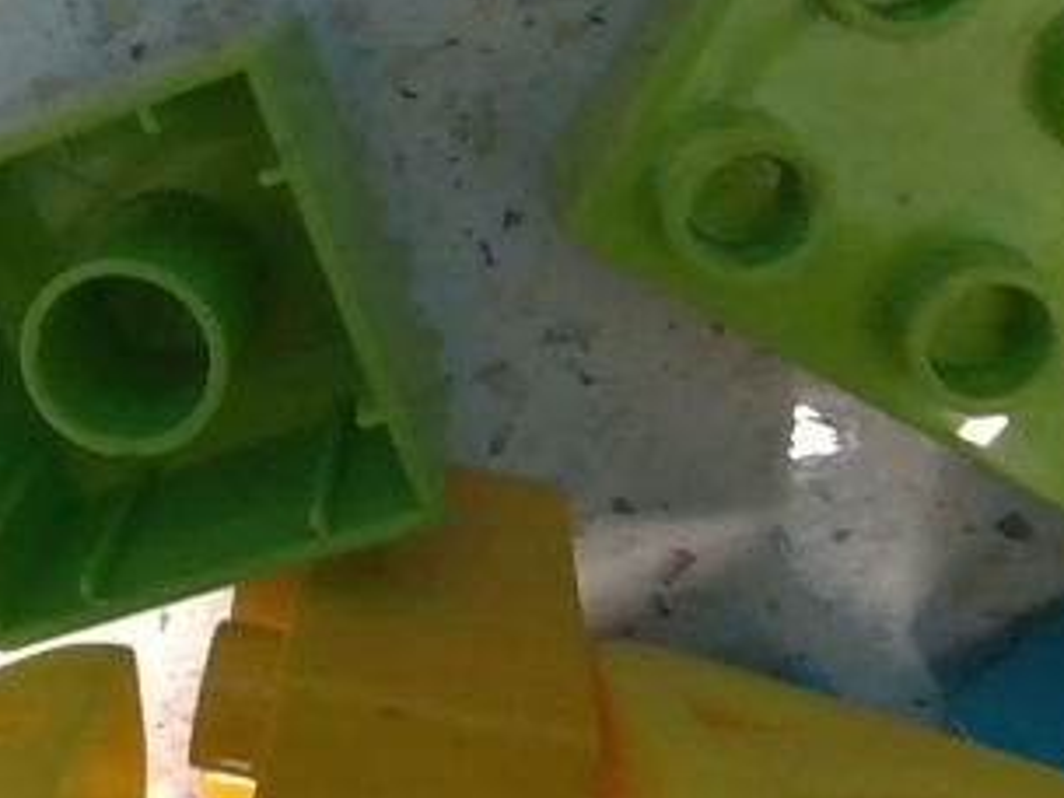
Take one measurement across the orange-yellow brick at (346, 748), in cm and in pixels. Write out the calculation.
True size ≈ 2.4 cm
Edges: (193, 725), (581, 785)
Apparent size = sqrt((581 - 193)^2 + (785 - 725)^2) = 393 px
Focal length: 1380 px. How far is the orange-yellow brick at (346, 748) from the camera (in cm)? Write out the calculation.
Distance = focal length * true size / apparent size = 1380 * 2.4 / 393 = 8.4 cm
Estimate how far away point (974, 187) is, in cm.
7.9
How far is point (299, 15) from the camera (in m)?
0.10
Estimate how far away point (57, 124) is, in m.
0.08
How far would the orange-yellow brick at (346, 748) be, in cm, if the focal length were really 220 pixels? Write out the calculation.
Distance = focal length * true size / apparent size = 220 * 2.4 / 393 = 1.3 cm
